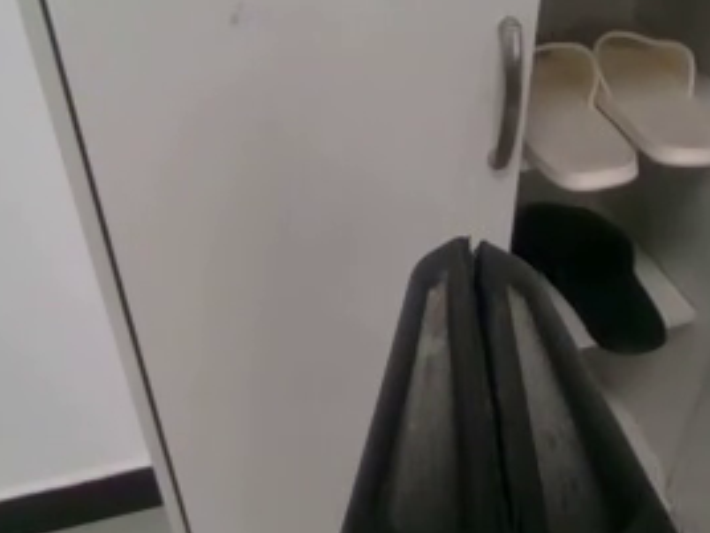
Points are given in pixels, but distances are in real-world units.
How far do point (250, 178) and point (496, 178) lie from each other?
133 mm

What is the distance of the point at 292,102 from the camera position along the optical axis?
40.3 centimetres

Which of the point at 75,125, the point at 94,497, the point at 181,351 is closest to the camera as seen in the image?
the point at 75,125

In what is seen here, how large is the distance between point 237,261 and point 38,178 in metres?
0.30

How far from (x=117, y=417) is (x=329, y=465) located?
349 millimetres

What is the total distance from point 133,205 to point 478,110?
173 millimetres

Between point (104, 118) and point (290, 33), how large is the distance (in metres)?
0.09

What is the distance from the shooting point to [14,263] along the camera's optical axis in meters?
0.72

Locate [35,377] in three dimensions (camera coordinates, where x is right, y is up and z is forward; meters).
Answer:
(-0.288, -0.101, 0.797)

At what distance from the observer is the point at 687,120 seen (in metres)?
0.56

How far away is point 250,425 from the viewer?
530 millimetres

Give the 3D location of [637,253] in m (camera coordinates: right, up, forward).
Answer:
(0.255, 0.012, 0.776)

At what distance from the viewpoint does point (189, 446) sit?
0.53 metres

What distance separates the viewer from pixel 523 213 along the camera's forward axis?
803 millimetres

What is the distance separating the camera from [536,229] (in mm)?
780

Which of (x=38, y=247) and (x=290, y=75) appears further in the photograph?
(x=38, y=247)

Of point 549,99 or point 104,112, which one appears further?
point 549,99

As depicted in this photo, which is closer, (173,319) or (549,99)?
(173,319)

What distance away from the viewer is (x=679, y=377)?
759 millimetres

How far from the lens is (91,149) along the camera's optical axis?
0.39m

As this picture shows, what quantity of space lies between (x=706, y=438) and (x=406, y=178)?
45.3 cm

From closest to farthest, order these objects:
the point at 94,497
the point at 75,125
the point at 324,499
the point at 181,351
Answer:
1. the point at 75,125
2. the point at 181,351
3. the point at 324,499
4. the point at 94,497

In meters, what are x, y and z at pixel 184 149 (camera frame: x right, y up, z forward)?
(-0.077, 0.053, 0.402)
